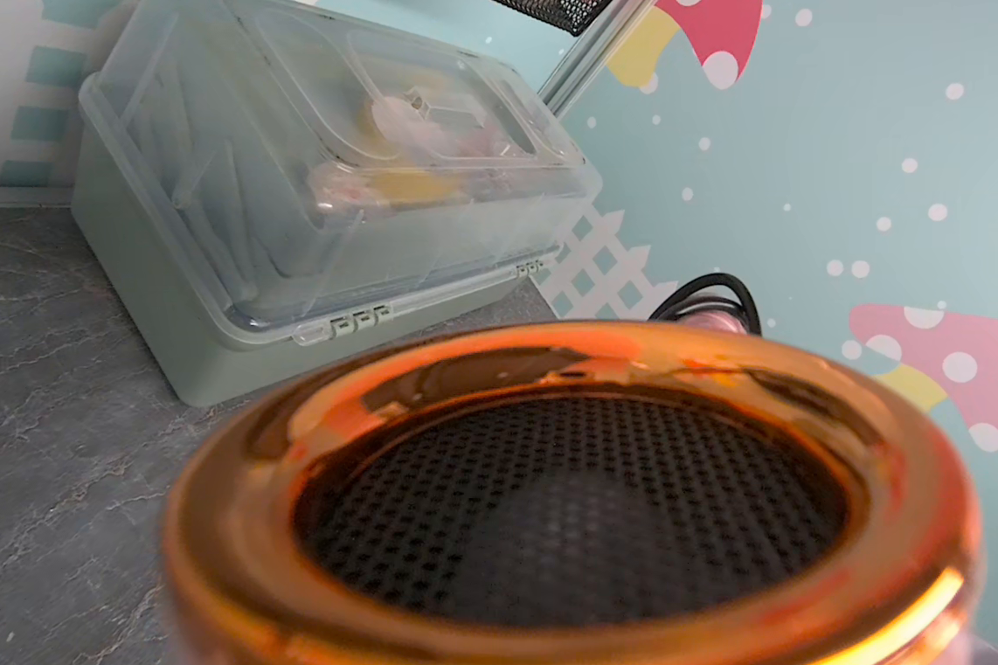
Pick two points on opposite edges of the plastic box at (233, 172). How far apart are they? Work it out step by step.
Actual span: about 40.3 cm
Edge pixels: (81, 229), (511, 69)
Apparent span = sqrt((511 - 81)^2 + (229 - 69)^2) = 459 px
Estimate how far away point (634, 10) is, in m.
0.782
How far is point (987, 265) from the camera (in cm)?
62.4
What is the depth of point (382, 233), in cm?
39.8
